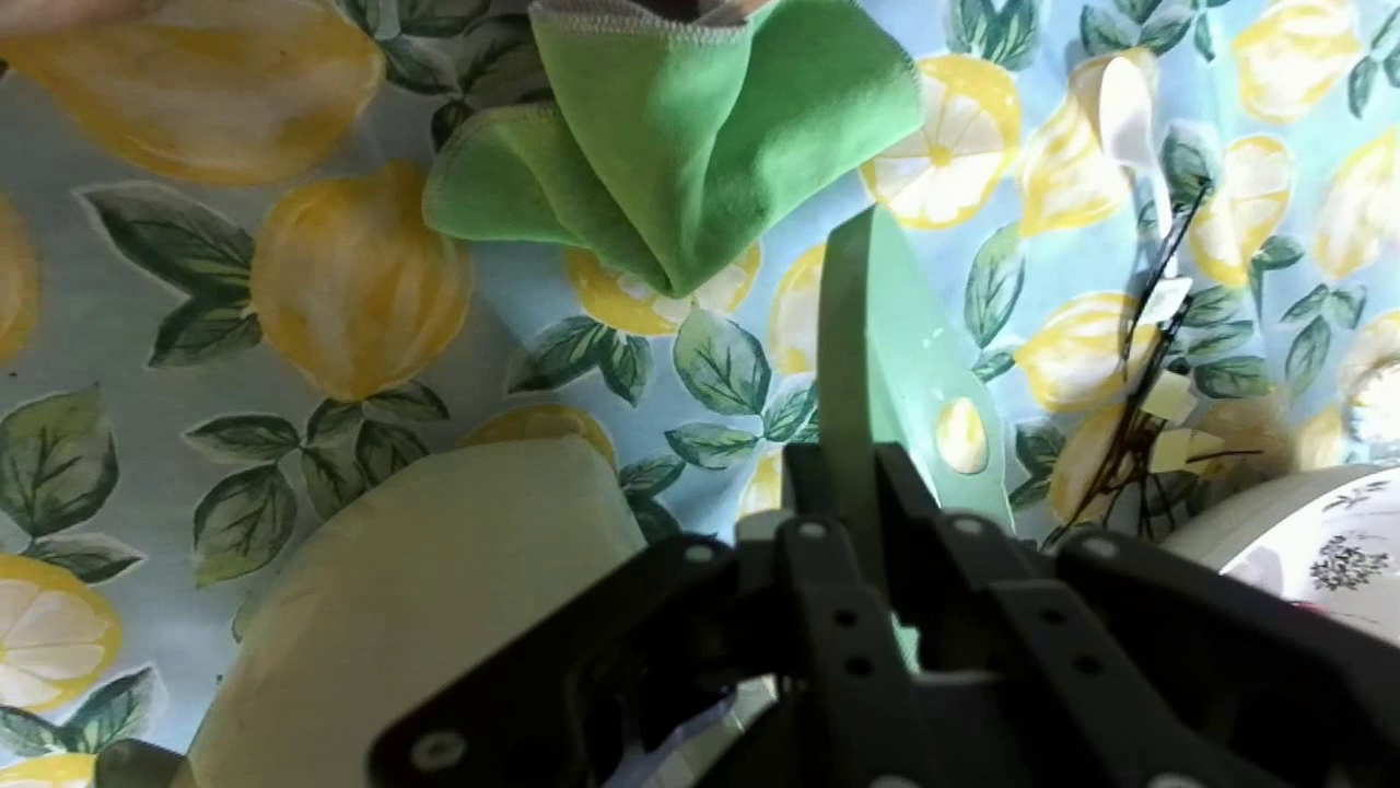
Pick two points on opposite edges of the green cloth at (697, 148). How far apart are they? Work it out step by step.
Real size: about 15.5 cm
Edge pixels: (443, 148), (883, 148)
Apparent size = 883 - 443 = 440 px
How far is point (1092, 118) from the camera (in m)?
0.345
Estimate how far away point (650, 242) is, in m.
0.260
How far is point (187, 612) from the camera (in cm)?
30.8
